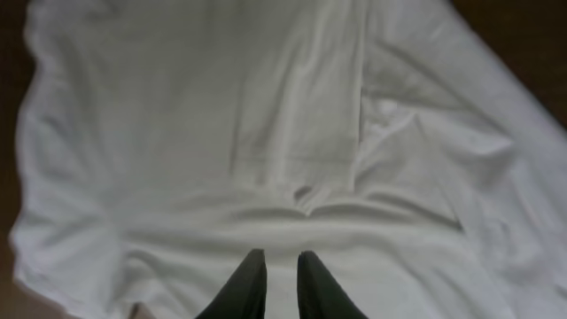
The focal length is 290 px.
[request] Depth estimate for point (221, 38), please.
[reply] 21.1 cm
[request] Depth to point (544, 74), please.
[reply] 15.2 cm
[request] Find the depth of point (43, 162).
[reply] 30.2 cm
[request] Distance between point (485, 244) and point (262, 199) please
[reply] 14.9 cm
